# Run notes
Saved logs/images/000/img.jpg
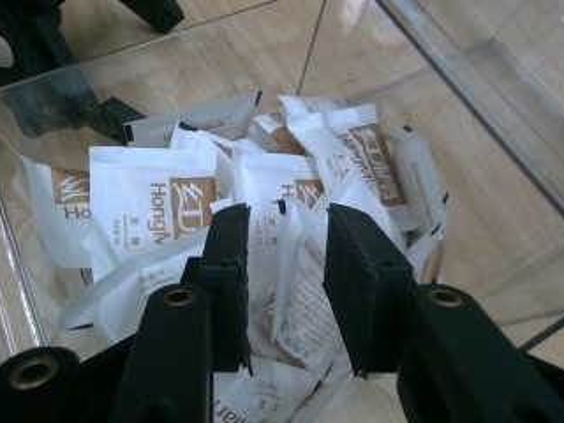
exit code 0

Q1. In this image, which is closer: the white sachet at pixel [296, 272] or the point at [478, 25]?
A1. Going with the white sachet at pixel [296, 272].

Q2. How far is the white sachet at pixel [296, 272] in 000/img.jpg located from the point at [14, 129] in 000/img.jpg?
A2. Straight line: 0.116 metres.

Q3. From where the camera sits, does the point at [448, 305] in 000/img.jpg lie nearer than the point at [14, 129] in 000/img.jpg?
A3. yes

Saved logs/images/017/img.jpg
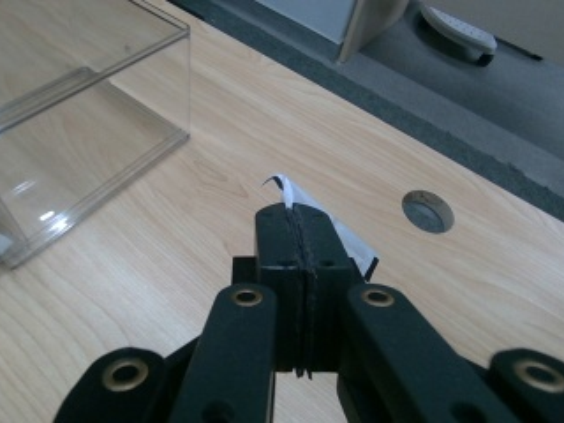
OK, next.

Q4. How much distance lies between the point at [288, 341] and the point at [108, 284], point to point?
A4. approx 0.225 metres

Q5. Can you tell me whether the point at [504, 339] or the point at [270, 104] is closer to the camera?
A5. The point at [504, 339] is nearer the lens.

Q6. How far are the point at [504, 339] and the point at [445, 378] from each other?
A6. About 0.300 metres.

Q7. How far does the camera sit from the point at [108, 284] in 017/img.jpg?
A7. The camera is 0.266 metres from the point at [108, 284] in 017/img.jpg.

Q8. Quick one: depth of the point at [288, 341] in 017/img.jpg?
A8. Approximately 0.082 metres.

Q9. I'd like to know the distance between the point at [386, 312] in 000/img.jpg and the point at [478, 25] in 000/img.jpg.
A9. Around 0.321 metres.

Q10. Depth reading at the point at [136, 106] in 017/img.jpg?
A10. The point at [136, 106] in 017/img.jpg sits about 0.274 metres away.

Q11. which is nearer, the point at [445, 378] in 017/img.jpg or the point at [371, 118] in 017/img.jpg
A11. It looks like the point at [445, 378] in 017/img.jpg is nearer.

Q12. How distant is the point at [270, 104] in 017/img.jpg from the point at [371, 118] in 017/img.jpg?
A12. About 0.113 metres, straight-line.

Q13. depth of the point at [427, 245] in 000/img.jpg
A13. Looks like 0.149 metres.

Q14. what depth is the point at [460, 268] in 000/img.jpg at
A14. The depth is 0.228 metres.

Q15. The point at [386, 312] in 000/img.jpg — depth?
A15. Roughly 0.075 metres from the viewpoint.

